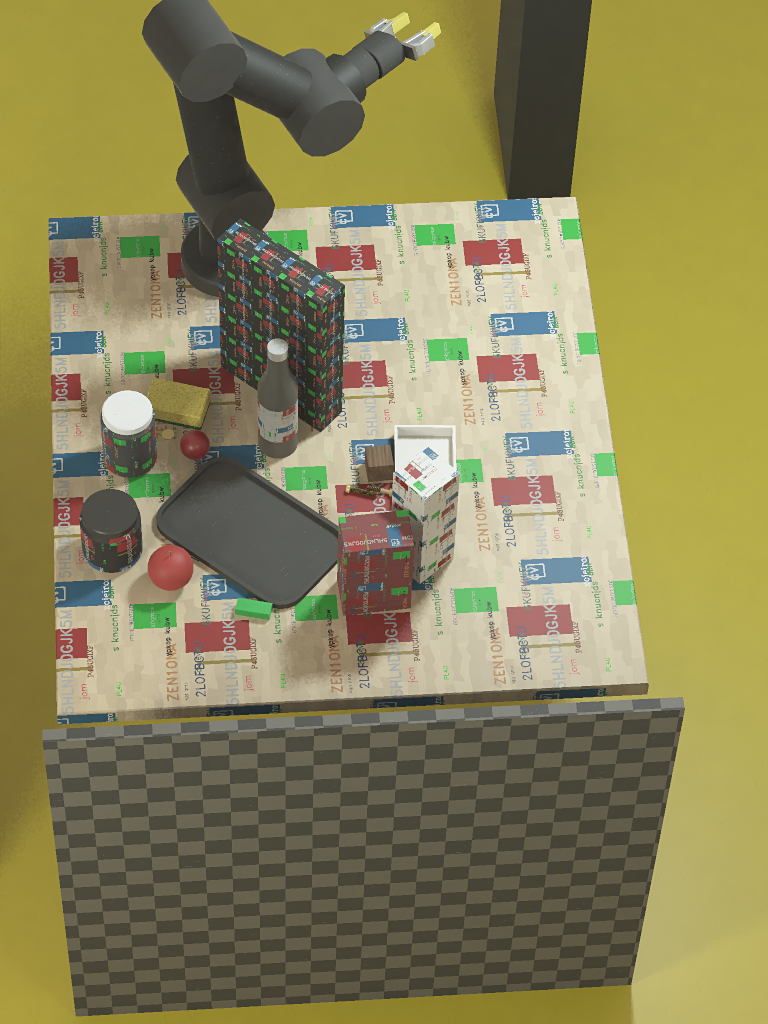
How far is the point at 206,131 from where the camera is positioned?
15.005 feet

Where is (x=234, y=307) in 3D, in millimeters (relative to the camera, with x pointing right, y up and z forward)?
(-222, 304, 4633)

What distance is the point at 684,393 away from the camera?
218.75 inches

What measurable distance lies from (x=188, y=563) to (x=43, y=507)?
927mm

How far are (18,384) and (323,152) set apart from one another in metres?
1.128

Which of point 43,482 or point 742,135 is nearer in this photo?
point 43,482

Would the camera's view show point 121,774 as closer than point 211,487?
Yes

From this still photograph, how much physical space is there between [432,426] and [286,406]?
0.803 ft

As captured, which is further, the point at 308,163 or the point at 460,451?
the point at 308,163

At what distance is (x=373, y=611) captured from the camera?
14.824 ft

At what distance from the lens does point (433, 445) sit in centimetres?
469.7

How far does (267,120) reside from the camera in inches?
232.89

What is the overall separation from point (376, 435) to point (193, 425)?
10.88 inches

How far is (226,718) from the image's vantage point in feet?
16.845

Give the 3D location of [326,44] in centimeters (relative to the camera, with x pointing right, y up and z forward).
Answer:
(-11.1, 90.5, 603.6)

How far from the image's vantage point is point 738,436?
5.503m

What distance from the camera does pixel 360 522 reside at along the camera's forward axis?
441.9cm
